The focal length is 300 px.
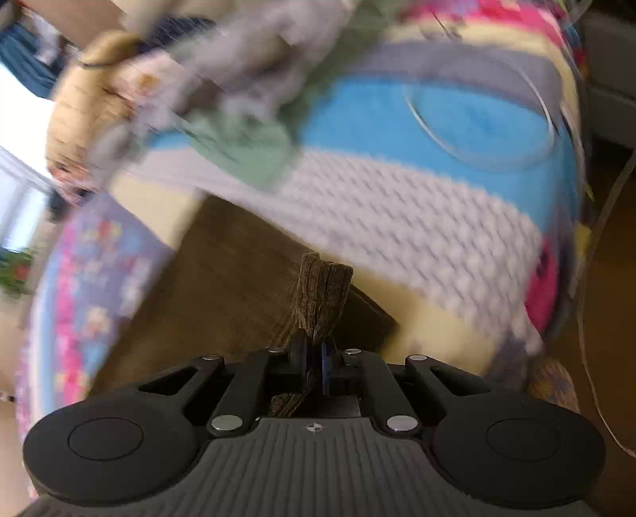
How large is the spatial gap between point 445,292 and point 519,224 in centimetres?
7.7

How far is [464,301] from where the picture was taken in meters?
0.17

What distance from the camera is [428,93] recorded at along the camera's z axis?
25.0 cm

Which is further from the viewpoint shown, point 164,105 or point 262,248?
point 164,105

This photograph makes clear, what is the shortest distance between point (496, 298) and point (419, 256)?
2.35 inches

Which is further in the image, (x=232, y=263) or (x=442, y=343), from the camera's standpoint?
(x=232, y=263)

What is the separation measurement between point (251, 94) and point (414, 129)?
0.19 meters

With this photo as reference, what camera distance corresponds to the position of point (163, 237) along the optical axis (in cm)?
38.4

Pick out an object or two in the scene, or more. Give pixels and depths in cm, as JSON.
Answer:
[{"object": "pants", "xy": [222, 286], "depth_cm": 25.9}]

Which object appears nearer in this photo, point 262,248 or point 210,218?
point 262,248

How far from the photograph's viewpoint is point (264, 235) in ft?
0.86

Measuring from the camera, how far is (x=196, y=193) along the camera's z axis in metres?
0.38

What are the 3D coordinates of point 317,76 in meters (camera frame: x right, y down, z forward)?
(0.003, -0.236, 0.315)

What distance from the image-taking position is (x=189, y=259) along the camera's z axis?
29.3 centimetres

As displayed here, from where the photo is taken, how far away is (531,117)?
0.19 meters

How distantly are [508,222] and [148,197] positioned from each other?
1.957 feet

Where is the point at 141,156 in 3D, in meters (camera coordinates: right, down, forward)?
(-0.527, -0.335, 0.747)

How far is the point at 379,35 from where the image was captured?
335 mm
